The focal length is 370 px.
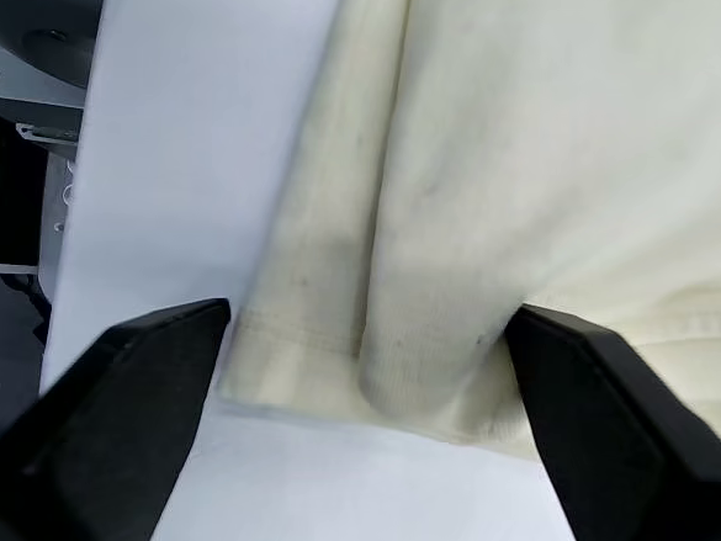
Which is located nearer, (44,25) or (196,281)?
(196,281)

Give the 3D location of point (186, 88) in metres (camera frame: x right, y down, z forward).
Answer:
(-0.040, -0.042, 0.090)

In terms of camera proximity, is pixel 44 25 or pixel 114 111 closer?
pixel 114 111

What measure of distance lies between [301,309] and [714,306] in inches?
4.47

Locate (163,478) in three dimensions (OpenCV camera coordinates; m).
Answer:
(-0.040, 0.042, 0.075)

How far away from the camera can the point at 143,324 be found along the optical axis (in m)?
0.07

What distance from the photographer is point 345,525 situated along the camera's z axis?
94mm

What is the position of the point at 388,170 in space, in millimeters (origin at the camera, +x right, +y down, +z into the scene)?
(7, -23, 88)

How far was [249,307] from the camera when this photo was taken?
9.0cm

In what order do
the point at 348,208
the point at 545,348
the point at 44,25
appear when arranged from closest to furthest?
the point at 545,348 < the point at 348,208 < the point at 44,25

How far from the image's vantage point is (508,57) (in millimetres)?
85

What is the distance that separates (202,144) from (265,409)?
6.5 cm

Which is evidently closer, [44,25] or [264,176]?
[264,176]

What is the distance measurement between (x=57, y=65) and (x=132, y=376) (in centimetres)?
16.8

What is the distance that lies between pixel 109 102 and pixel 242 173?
0.107ft

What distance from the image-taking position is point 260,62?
9.2cm

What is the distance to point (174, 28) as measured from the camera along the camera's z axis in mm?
90

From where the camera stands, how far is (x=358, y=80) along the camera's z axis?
0.09m

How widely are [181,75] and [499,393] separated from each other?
105 millimetres

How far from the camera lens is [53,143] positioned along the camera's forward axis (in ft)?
0.88

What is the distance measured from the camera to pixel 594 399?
5.9 centimetres

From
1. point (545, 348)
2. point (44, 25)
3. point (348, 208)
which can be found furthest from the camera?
point (44, 25)

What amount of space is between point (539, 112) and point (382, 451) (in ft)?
0.29
